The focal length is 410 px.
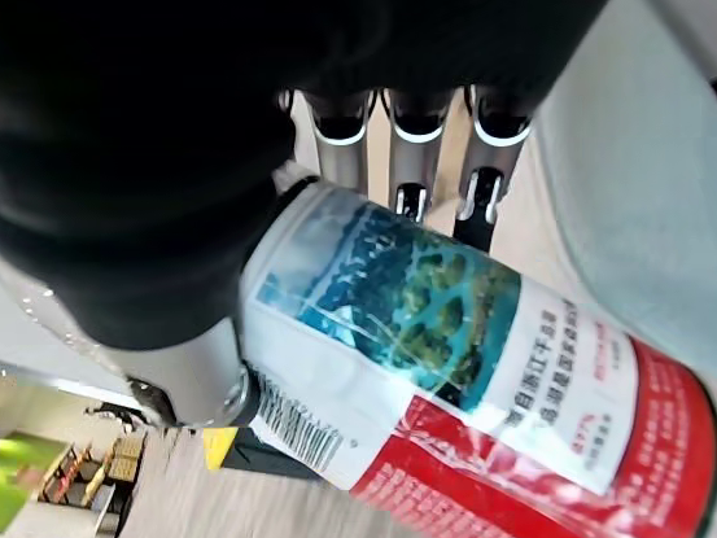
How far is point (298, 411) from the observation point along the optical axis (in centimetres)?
8.9

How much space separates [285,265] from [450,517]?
0.065 metres

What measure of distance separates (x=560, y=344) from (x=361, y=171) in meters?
0.081

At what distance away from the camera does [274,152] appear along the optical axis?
2.39 inches

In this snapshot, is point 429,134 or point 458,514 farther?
point 429,134

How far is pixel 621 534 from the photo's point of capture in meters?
0.077

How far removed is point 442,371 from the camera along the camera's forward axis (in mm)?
81

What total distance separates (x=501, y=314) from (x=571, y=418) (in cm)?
2.4

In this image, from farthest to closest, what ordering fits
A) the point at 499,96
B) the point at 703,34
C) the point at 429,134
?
the point at 703,34
the point at 429,134
the point at 499,96

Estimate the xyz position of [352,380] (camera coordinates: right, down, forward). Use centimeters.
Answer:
(-0.1, 2.3, 8.3)

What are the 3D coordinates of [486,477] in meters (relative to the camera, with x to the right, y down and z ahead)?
(0.026, 0.042, 0.080)

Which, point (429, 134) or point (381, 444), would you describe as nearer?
point (381, 444)

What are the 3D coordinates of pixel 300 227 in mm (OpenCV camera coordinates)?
(-13, -9, 88)

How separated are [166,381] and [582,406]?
83 mm

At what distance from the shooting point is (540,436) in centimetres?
7.9

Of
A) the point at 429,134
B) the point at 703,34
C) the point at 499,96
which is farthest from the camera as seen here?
the point at 703,34

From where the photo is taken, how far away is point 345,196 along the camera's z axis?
0.091 meters

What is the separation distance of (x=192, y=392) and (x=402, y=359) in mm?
45

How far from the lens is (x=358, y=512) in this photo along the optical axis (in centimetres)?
103.1

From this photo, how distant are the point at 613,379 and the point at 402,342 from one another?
0.044 meters

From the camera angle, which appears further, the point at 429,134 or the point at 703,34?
the point at 703,34

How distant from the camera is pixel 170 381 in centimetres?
7.9

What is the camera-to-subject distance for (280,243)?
0.086 meters
